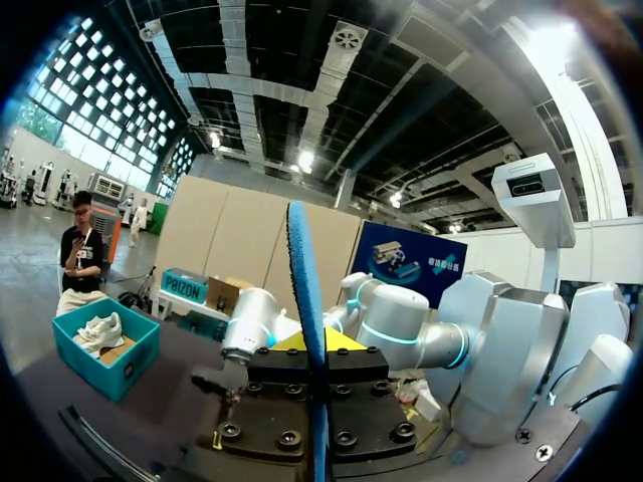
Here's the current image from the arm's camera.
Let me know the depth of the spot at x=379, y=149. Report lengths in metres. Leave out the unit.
5.39

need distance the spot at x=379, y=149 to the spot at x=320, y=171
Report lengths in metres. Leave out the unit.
2.95

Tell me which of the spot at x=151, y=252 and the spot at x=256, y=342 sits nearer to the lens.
spot at x=256, y=342

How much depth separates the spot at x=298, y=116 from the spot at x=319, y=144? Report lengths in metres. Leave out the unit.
1.04

